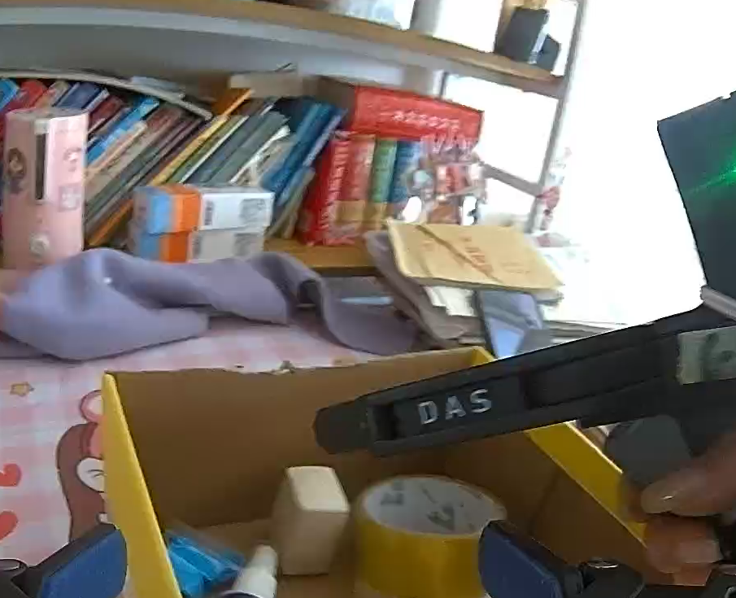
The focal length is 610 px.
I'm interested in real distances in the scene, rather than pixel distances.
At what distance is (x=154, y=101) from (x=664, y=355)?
1.919 ft

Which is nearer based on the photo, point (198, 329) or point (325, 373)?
point (325, 373)

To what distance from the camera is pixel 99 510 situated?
13.25 inches

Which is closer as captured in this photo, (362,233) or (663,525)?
(663,525)

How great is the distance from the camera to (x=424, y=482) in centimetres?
36.4

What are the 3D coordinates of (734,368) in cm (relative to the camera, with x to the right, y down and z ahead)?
(11.0, 1.6, 15.7)

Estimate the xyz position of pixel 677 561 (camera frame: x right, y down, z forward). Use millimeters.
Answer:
(109, 85, 175)

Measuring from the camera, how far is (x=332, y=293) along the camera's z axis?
65.2cm

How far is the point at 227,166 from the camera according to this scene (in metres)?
0.675

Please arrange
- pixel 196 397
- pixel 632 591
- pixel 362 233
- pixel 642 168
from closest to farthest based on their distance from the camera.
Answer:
pixel 632 591
pixel 196 397
pixel 362 233
pixel 642 168

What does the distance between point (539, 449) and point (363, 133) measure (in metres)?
0.536

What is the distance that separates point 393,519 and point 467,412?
16.6cm

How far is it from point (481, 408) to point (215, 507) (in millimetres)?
225

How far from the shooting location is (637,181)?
1378 millimetres

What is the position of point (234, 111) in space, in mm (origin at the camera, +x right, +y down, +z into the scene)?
(-150, -222, 675)

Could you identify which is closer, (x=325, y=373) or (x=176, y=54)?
(x=325, y=373)

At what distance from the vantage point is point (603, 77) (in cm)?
119.7

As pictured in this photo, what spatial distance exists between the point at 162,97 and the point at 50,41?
0.193m

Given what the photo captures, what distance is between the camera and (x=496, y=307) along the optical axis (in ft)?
1.917

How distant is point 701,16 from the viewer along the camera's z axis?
126.5 centimetres

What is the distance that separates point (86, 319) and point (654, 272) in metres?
1.132

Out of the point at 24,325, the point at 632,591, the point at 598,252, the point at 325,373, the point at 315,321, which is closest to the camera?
the point at 632,591

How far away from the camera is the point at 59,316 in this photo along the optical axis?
0.458 m
